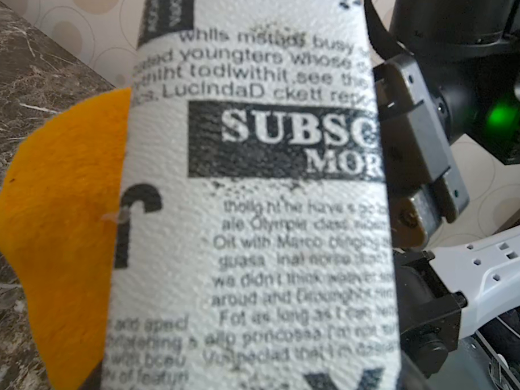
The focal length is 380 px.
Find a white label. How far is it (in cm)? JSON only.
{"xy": [253, 355], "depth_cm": 6.6}
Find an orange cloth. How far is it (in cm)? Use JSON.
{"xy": [56, 208], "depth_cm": 11.3}
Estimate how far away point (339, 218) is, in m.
0.07
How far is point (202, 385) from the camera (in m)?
0.06
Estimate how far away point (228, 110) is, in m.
0.08
